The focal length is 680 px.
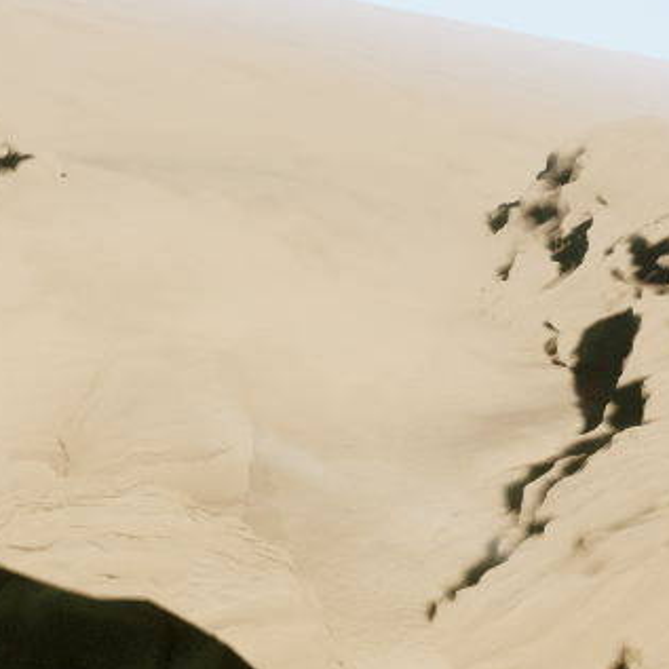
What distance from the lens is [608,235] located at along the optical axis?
61.9 meters

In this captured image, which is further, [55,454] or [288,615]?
[55,454]

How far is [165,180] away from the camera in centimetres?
5718

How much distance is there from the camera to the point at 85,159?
62757 millimetres

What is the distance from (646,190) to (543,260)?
445 inches

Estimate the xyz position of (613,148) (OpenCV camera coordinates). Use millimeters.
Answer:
(27337, -17620, 72997)

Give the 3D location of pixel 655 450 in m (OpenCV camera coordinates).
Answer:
(15.01, 5.71, 32.45)

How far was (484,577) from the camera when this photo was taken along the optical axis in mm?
28407

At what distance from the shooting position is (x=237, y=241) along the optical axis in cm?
5015

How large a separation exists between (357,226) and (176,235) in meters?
22.8

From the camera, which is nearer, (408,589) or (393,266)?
(408,589)

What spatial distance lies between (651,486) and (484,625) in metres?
9.83

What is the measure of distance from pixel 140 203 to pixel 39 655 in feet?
135

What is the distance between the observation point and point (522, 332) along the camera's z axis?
5660 centimetres

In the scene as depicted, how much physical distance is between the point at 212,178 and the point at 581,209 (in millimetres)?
35969

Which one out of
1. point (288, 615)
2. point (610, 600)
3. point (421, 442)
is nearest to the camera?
point (288, 615)

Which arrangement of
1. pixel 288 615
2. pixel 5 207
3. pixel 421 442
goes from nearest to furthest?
pixel 288 615
pixel 421 442
pixel 5 207

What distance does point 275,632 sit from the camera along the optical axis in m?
14.9

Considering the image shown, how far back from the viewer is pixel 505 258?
7583 cm

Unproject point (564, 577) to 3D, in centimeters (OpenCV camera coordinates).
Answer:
(926, 994, 2681)

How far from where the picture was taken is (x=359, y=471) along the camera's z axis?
119 ft

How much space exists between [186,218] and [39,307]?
15.7 metres

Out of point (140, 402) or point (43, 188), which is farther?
point (43, 188)
